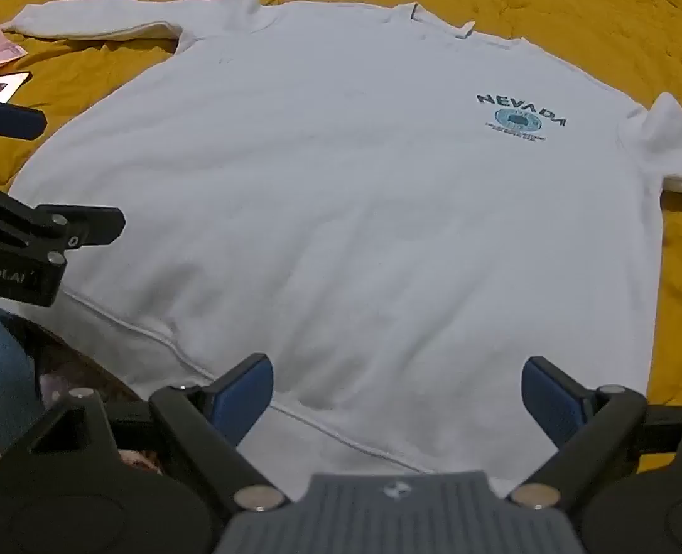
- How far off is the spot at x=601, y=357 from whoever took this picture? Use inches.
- The spot at x=601, y=357 sits about 9.7 in away.
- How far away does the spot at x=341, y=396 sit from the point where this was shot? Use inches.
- Approximately 9.4 in.
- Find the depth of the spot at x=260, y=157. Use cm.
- Roughly 32.6 cm from the viewpoint.
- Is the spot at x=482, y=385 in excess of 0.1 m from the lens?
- yes
